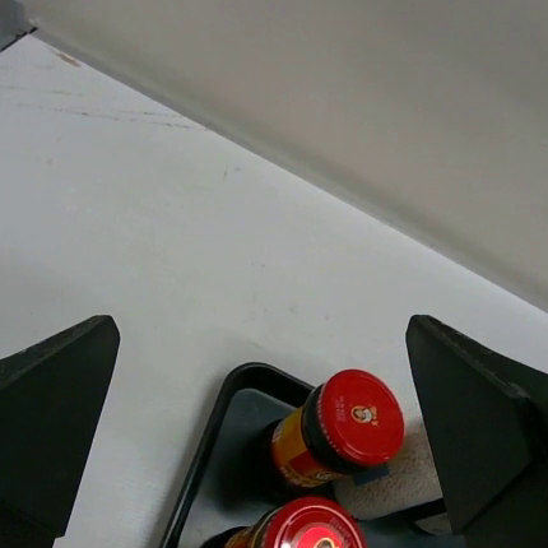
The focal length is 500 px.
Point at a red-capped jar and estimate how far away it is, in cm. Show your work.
Pixel: (346, 431)
Edges: (316, 388), (349, 473)
Apparent size = √((349 - 316)² + (473 - 388)²) = 91 px
Real size ≈ 6.1 cm
Distance from the camera = focal length × real size / apparent size = 500 × 6.1 / 91 = 33.5 cm
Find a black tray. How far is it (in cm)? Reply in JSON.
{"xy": [218, 501], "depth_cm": 39.7}
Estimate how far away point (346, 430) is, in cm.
32.5
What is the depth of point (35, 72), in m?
0.578
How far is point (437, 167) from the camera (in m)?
0.647
